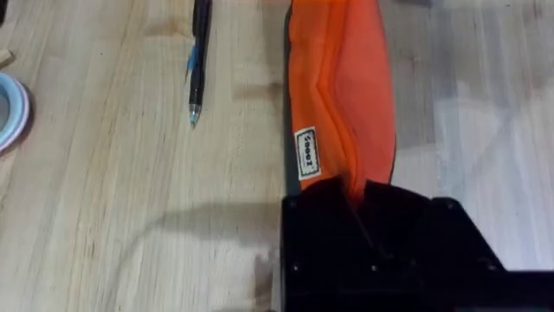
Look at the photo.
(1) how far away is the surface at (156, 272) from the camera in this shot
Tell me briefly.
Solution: 250 millimeters.
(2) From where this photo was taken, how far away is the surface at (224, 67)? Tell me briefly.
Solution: It's 295 millimeters away.
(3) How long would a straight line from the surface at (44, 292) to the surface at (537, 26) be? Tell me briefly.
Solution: Somewhere around 499 millimeters.
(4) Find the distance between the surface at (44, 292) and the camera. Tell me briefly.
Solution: Close to 246 millimeters.
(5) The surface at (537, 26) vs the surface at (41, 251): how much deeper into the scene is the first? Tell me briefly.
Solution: It's 54 millimeters farther away.
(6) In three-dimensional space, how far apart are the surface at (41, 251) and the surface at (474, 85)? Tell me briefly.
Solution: Around 402 millimeters.
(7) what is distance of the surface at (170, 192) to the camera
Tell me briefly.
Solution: 266 millimeters or so.
